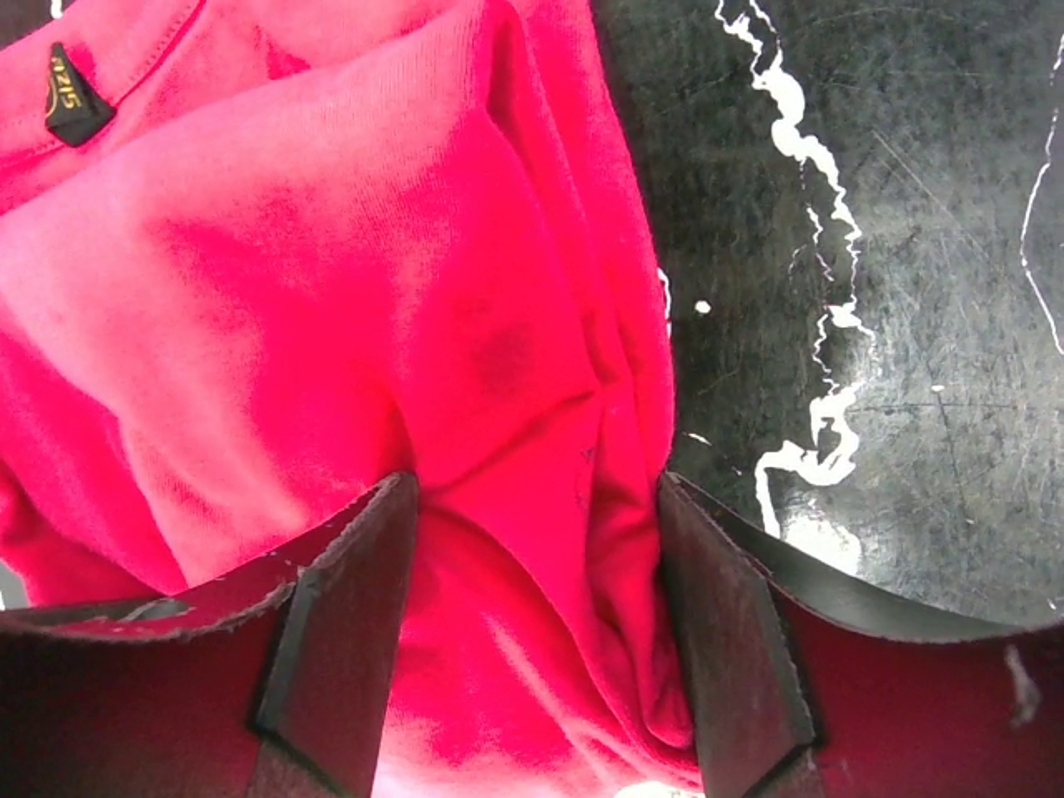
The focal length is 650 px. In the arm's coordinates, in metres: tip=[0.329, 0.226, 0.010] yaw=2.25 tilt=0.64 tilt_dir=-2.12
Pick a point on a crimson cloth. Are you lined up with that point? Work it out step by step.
Crimson cloth: pixel (344, 253)
Spot straight below the gripper: (530, 490)
Error right in the image ≈ -0.035 m
Error up in the image ≈ 0.054 m
Image right, in the arm's axes = (cos(yaw), sin(yaw)) = (cos(2.25), sin(2.25)) = (-0.628, 0.778)
Image up, in the arm's axes = (-sin(yaw), cos(yaw)) = (-0.778, -0.628)
Move = error right × image right + error up × image up = -0.035 × (-0.628, 0.778) + 0.054 × (-0.778, -0.628) = (-0.020, -0.061) m
Target = tip + move = (0.329, 0.226) + (-0.020, -0.061) = (0.309, 0.165) m
Length of the move = √((-0.020)² + (-0.061)²) = 0.064 m
Lined up (within 0.02 m)? 0.064 ≥ 0.02, so no
